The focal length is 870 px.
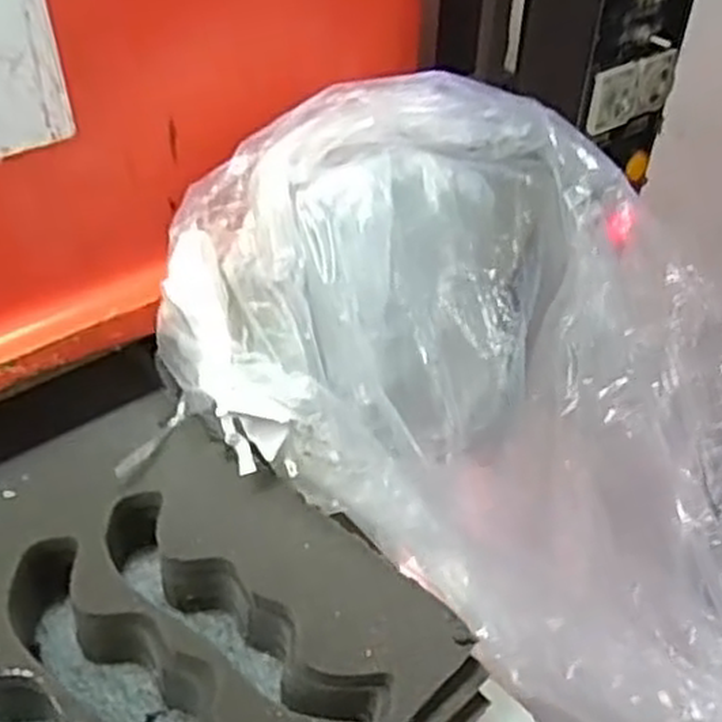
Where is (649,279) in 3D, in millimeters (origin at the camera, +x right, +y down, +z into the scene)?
(196, -54, 579)

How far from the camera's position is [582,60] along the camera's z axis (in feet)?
2.241

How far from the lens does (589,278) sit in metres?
0.606

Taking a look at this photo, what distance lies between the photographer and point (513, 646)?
49.6cm

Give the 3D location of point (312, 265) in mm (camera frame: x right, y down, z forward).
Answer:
(-26, -53, 536)

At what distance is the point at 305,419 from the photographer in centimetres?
50.1

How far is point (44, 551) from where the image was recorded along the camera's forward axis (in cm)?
52.8

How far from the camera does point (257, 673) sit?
52.9 centimetres

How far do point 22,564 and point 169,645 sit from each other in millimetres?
101

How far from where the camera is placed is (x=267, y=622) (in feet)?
1.677

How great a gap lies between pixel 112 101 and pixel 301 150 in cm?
10.7

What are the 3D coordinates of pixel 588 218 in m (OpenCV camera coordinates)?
(0.158, -0.095, 0.598)

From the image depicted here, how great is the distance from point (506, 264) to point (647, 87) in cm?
26.7

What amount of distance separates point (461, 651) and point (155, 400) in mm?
278

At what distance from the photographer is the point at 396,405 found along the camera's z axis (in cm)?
56.7

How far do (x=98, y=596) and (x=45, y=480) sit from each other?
9.6 cm

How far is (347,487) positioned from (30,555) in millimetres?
186

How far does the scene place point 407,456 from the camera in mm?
549
